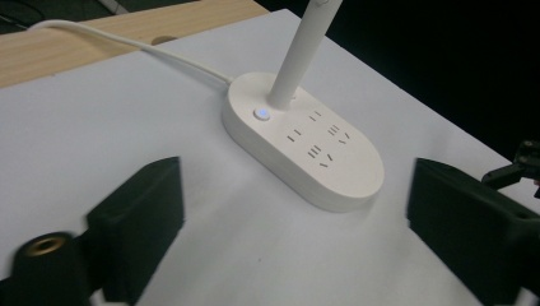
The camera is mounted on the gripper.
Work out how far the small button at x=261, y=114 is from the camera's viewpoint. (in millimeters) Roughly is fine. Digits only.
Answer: 261
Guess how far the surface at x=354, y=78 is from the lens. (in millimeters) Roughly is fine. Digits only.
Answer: 431
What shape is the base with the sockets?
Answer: It is a long oval with rounded ends.
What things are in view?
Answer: White socket base with upright post, cable, white tabletop, dark gripper fingers
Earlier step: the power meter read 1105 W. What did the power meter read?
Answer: The power meter read 1105 W.
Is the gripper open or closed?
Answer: It is open.
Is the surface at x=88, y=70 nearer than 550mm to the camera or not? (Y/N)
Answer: Y.
